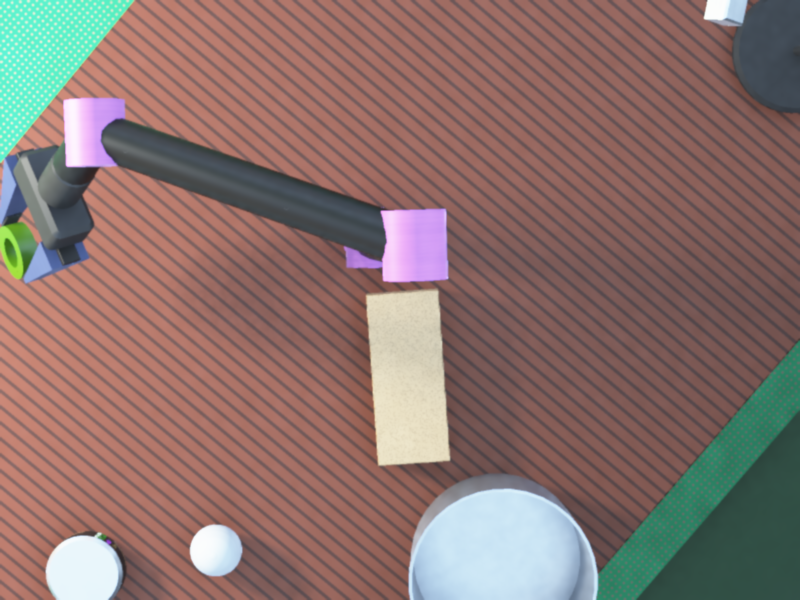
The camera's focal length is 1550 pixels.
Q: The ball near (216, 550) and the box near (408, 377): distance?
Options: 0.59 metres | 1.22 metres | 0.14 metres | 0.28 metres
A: 0.28 metres
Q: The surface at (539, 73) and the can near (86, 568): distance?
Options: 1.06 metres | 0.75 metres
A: 0.75 metres
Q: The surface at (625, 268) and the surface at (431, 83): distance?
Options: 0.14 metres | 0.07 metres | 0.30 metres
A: 0.30 metres
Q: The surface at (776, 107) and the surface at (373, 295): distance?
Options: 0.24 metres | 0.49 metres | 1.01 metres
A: 0.49 metres
